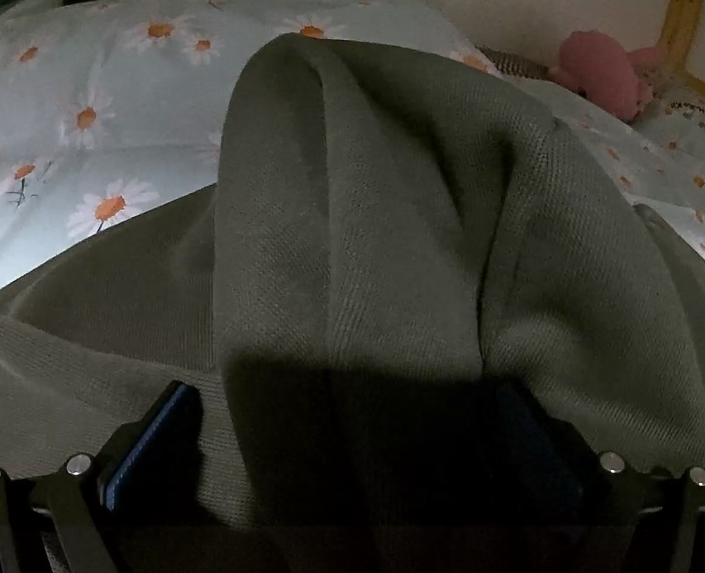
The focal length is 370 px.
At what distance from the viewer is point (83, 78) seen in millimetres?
223

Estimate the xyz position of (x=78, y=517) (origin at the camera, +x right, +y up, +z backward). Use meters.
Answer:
(-0.051, -0.043, -0.044)

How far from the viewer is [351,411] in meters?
0.08

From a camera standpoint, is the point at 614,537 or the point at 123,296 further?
the point at 123,296

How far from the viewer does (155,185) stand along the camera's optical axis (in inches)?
8.34

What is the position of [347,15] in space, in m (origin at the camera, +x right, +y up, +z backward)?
(-0.003, 0.266, -0.291)

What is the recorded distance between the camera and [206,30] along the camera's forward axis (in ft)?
0.83

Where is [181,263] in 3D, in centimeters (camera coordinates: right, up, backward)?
(-7.6, 1.0, -15.2)

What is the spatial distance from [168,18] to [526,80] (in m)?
0.65

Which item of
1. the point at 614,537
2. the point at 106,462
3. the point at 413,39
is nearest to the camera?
the point at 614,537

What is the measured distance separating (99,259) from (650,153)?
2.457ft

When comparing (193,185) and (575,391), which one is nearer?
(575,391)

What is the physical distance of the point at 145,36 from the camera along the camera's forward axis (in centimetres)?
23.8

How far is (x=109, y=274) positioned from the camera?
14.1 cm

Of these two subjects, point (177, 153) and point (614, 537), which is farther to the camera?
point (177, 153)

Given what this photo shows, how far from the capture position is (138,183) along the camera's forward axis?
212mm

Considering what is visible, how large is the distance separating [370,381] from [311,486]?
2.9 cm

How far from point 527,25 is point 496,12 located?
0.10m

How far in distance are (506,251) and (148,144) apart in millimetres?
261

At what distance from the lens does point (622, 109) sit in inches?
20.52

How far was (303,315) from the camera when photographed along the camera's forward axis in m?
0.09

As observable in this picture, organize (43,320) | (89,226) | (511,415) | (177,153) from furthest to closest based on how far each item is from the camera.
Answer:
(177,153)
(89,226)
(43,320)
(511,415)

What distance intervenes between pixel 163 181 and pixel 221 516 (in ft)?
0.68
